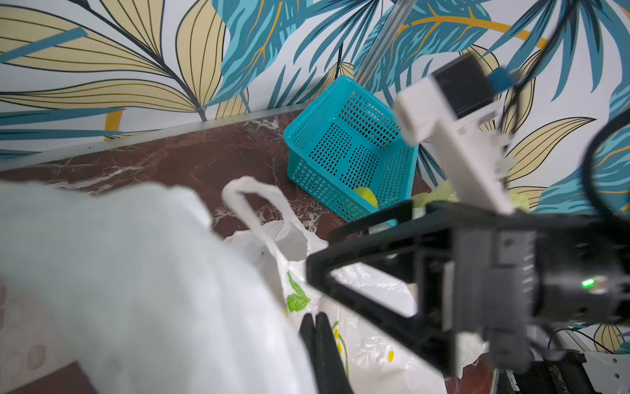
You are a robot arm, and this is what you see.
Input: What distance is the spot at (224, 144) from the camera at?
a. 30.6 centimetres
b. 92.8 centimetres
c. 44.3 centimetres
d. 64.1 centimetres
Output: c
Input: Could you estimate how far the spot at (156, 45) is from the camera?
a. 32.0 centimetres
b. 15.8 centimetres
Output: a
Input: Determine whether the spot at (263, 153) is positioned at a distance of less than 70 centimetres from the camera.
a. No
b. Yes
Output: b
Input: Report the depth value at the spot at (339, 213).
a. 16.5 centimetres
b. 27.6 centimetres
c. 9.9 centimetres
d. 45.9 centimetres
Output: d
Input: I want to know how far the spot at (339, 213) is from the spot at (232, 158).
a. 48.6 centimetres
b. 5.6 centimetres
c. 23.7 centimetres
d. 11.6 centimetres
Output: c
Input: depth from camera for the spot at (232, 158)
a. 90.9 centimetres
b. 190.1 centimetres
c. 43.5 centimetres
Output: c
